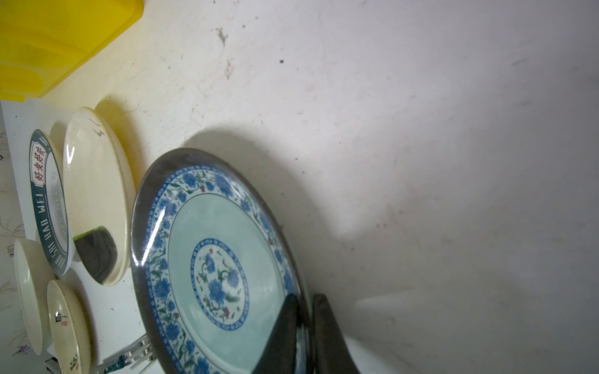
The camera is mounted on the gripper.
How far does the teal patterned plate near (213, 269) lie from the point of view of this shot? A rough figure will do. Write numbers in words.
thirteen centimetres
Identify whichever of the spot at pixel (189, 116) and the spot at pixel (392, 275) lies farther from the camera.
the spot at pixel (189, 116)
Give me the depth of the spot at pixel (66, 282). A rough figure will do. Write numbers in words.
thirty-three centimetres
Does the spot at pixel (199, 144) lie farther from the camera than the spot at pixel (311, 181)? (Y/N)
Y
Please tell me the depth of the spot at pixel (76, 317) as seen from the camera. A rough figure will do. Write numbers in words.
twenty-seven centimetres
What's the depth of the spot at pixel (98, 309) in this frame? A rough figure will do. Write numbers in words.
twenty-seven centimetres
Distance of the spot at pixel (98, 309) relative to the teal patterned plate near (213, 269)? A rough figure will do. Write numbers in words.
twenty-seven centimetres
